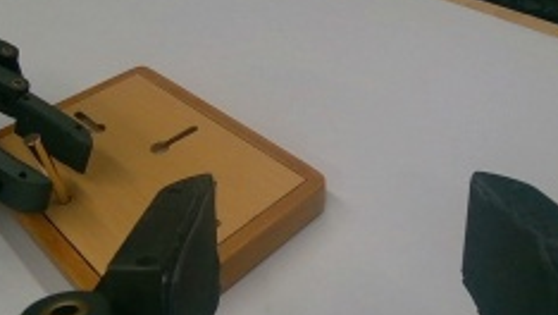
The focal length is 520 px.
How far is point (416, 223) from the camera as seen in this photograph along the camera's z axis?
26.1 centimetres

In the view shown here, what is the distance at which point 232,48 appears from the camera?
0.41 m

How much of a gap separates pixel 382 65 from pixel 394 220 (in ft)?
0.50

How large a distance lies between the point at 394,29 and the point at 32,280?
31.4 centimetres

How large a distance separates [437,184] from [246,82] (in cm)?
15.7

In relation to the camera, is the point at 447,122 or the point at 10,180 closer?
the point at 10,180

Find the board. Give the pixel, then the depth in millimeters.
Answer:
[270, 194], 254 millimeters

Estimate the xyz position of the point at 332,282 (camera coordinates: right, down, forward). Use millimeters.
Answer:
(25, 58, 237)

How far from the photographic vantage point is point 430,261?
24.2 centimetres

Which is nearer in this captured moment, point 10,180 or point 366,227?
point 10,180

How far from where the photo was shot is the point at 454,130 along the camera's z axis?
0.32 m

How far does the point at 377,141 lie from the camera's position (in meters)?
0.31

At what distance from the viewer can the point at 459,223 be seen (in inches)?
10.20

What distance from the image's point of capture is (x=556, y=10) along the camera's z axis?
5.831ft

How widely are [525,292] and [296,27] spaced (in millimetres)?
376

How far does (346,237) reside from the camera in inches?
10.11

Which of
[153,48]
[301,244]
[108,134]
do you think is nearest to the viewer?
[301,244]

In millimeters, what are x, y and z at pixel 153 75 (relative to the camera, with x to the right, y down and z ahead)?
(-82, -54, 346)
